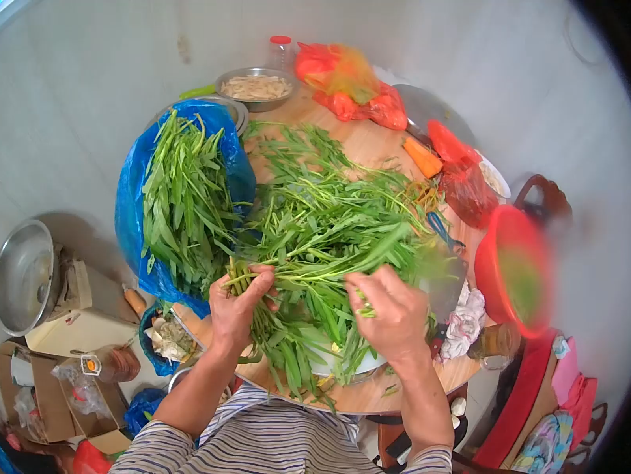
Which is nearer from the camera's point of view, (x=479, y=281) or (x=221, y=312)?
(x=221, y=312)

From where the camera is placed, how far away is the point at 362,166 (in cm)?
66.1

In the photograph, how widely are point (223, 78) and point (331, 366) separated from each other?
921 mm

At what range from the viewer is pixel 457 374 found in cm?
44.7

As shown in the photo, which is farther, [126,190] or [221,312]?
[126,190]

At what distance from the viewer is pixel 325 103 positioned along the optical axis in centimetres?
75.9

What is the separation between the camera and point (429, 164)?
0.687m

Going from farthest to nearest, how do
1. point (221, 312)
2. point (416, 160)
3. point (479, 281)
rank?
point (416, 160) > point (479, 281) > point (221, 312)

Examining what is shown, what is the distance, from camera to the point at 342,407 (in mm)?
381

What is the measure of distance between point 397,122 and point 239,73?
606mm

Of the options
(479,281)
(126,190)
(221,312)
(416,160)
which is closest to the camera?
(221,312)

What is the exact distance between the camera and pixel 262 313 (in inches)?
12.76

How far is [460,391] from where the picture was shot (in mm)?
718

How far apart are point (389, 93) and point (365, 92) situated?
0.158m

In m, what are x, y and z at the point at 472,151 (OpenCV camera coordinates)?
(0.511, -0.269, 0.625)

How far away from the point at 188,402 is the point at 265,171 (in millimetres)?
547

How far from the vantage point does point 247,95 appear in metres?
0.675

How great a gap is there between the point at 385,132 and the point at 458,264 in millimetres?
504

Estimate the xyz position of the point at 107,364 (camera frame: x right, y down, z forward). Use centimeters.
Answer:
(-85.4, 54.2, 62.9)

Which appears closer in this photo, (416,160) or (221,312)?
(221,312)

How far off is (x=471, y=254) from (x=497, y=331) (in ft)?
0.849

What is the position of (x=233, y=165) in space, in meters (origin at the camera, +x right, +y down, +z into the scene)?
(-0.156, -0.141, 0.437)

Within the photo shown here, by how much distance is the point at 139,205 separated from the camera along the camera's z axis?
0.336 meters
